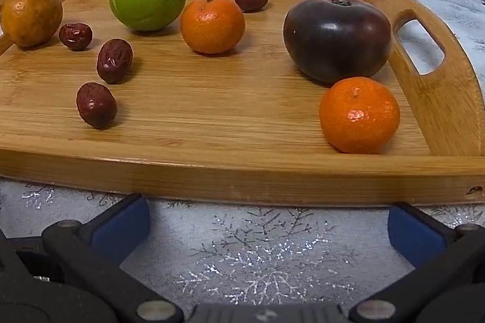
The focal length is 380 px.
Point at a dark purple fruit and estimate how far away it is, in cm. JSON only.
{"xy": [335, 39], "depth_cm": 20.0}
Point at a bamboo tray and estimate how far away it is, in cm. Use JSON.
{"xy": [203, 128], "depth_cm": 18.9}
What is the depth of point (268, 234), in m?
0.149
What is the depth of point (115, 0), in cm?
24.7
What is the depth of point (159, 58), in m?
0.245
